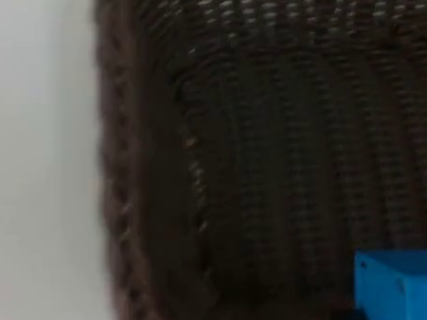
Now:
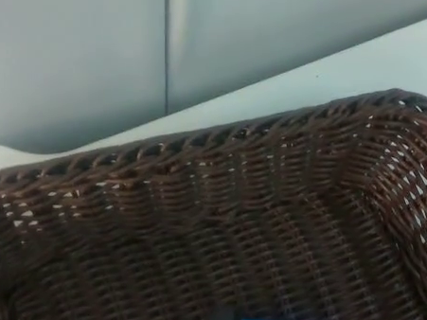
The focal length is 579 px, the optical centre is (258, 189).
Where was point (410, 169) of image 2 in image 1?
out of view
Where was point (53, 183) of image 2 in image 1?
out of view
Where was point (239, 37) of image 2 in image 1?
out of view
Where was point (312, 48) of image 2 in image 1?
out of view
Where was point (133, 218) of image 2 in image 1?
[314, 16]
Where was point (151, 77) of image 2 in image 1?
out of view
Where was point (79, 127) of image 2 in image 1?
out of view
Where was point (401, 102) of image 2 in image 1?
out of view
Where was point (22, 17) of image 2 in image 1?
out of view
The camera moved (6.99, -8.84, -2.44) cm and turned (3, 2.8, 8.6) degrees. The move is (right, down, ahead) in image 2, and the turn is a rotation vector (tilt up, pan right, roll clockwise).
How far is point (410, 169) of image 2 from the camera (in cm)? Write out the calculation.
Match in image 1: out of view, so can't triangulate
Estimated depth ≈ 33.5 cm
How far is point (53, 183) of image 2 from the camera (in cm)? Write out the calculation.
Match in image 1: out of view, so can't triangulate
Estimated depth ≈ 28.0 cm
